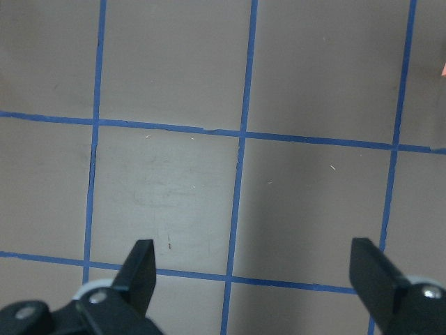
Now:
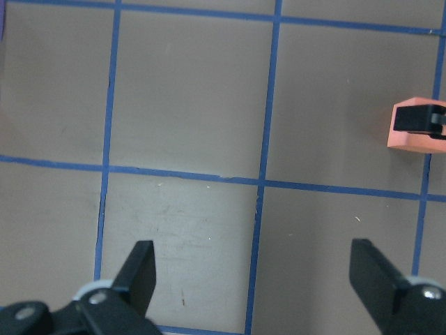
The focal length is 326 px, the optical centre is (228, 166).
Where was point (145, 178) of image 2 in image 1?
[133, 130]
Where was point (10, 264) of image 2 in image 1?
[8, 212]
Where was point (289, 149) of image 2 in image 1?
[268, 102]
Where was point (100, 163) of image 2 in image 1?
[91, 117]
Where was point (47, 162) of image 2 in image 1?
[41, 116]
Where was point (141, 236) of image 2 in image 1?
[130, 186]
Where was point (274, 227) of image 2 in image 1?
[254, 176]
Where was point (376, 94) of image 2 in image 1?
[351, 49]
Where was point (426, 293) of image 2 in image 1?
on the gripper
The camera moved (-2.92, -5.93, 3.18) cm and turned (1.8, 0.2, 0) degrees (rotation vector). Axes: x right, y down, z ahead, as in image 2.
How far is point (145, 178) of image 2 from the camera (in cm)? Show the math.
Same point in image 1: (133, 130)
Lens distortion: small
With the camera's turn undone = (133, 130) rotated by (-1.8, -0.2, 0) degrees = (132, 140)
Parallax in y = 140 - 178 = -38 px
Pixels from centre = 140 - 166 = -26 px
Depth = (focal length * move down - pixels from centre * move ahead) / parallax = (326 * (-5.93) - (-26) * 3.18) / (-38) = (-1933.18 - (-82.68)) / (-38) = -1850.5 / (-38) = 48.7 cm
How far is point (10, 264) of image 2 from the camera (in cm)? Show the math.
Same point in image 1: (8, 212)
Lens distortion: small
With the camera's turn undone = (8, 212) rotated by (-1.8, -0.2, 0) degrees = (5, 223)
Parallax in y = 223 - 264 = -41 px
Pixels from centre = 223 - 166 = 57 px
Depth = (focal length * move down - pixels from centre * move ahead) / parallax = (326 * (-5.93) - 57 * 3.18) / (-41) = (-1933.18 - 181.26) / (-41) = -2114.44 / (-41) = 51.6 cm
